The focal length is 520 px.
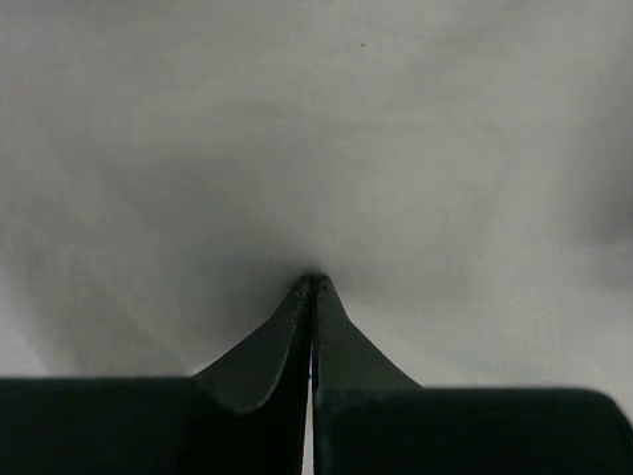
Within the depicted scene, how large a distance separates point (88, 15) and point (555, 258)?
5.96 inches

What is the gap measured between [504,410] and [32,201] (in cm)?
12.8

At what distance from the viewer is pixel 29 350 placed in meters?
0.155

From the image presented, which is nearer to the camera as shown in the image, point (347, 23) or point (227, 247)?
point (347, 23)

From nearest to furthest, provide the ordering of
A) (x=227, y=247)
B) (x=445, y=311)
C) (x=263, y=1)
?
(x=263, y=1) < (x=227, y=247) < (x=445, y=311)

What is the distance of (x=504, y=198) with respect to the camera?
15.3 cm

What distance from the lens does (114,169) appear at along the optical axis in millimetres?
128

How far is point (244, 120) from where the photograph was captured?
12.7 centimetres

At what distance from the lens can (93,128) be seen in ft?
0.400

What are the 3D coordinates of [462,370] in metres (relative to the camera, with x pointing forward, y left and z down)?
(0.194, -0.055, 0.050)

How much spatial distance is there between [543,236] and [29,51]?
150 mm

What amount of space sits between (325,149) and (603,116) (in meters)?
0.080

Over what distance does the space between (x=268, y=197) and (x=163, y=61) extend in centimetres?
4.3

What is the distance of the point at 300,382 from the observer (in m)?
0.085

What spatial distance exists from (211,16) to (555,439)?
10.8cm

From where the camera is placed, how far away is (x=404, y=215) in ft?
0.492

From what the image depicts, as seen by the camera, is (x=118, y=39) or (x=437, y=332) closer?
(x=118, y=39)

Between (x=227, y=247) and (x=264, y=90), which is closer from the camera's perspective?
(x=264, y=90)

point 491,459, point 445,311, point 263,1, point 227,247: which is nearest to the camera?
point 491,459

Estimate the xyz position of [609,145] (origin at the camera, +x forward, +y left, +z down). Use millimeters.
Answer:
(148, -87, -27)

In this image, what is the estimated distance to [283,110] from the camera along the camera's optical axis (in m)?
0.127

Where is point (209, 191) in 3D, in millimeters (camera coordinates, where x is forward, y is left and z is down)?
(136, 28, -12)

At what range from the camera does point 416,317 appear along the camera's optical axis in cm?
17.4
